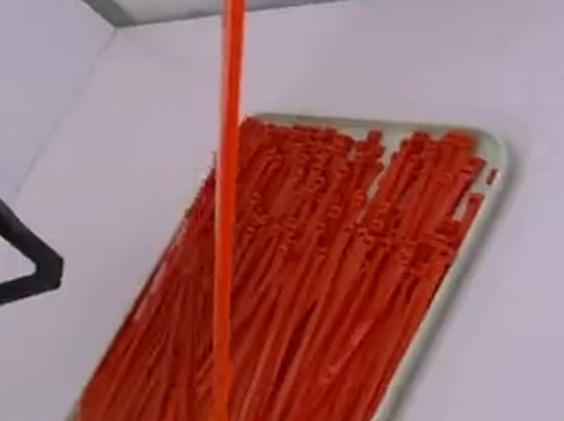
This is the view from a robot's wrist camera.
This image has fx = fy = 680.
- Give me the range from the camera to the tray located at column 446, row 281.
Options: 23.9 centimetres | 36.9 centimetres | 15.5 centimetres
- 36.9 centimetres
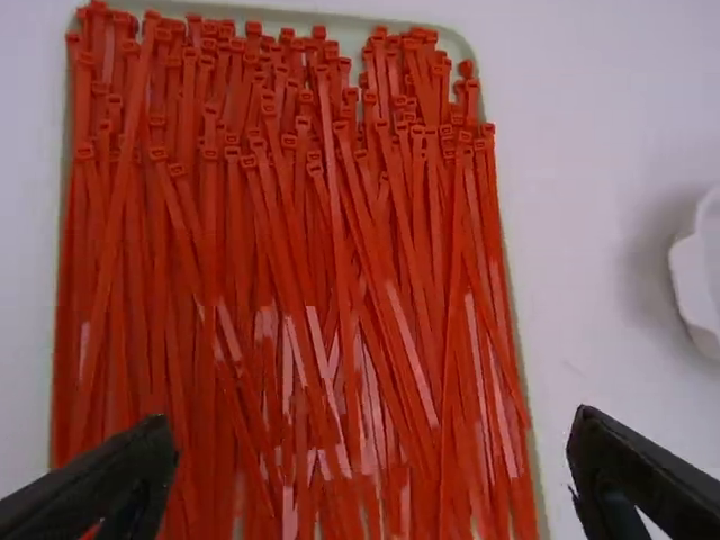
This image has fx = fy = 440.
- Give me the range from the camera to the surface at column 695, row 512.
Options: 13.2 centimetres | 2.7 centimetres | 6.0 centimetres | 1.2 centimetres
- 6.0 centimetres
